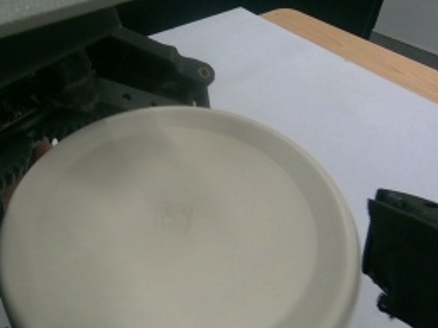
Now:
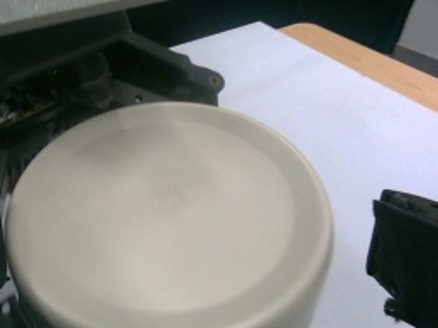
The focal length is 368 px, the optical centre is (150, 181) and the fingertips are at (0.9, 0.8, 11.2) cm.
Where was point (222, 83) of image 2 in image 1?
[212, 75]
